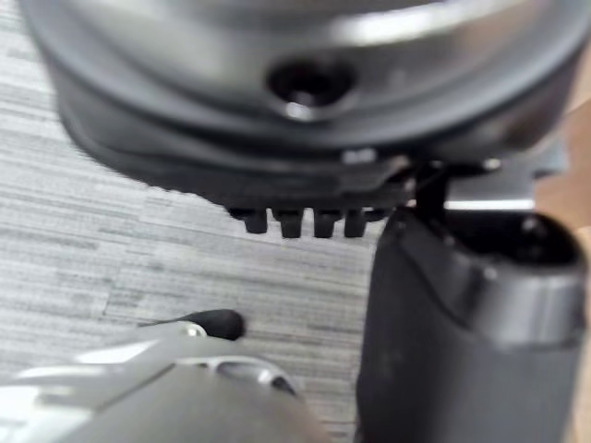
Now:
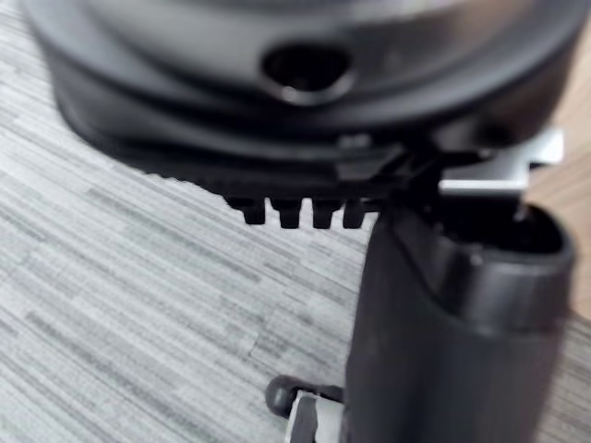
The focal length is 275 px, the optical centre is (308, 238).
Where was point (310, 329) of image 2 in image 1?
[163, 274]
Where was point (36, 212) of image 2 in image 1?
out of view
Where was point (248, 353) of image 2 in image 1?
[103, 312]
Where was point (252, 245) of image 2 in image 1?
[80, 216]
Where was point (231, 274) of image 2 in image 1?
[63, 248]
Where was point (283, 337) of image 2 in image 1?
[137, 288]
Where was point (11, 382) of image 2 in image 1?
out of view
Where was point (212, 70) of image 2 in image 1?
moved
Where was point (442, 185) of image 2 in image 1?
moved
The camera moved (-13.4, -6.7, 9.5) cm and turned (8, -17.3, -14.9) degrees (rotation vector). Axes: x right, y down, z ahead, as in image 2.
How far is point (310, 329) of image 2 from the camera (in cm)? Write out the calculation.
Match in image 1: (163, 274)
Lens distortion: small
With the camera's turn undone = (163, 274) rotated by (-8, 17.3, 14.9) degrees = (246, 282)
Disparity in x = 246 - 310 = -64 px
Pixels from centre = 246 - 308 = -62 px
Depth = (focal length · move right - pixels from centre · move ahead) / disparity = (275 · (-13.4) - (-62) · 9.5) / (-64) = (-3685 - (-589)) / (-64) = -3096 / (-64) = 48.4 cm
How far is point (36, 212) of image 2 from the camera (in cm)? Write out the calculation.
Match in image 1: out of view, so can't triangulate
Depth by eye ≈ 55.1 cm
